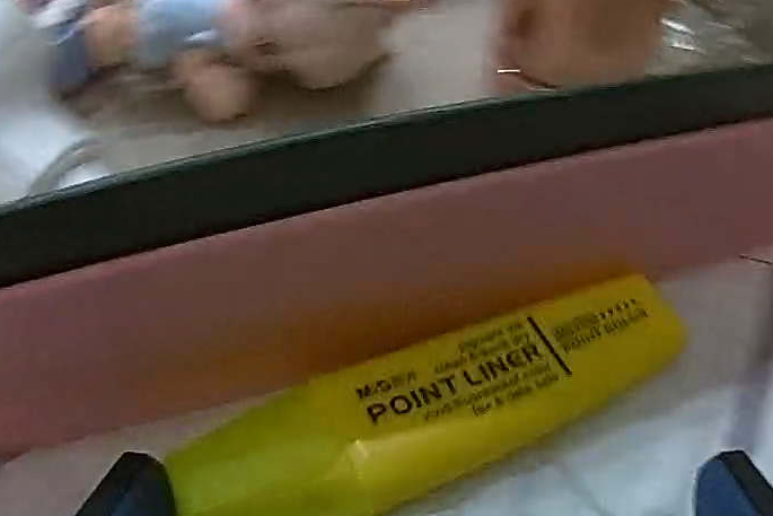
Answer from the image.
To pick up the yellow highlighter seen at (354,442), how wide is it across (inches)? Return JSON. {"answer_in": 0.9}
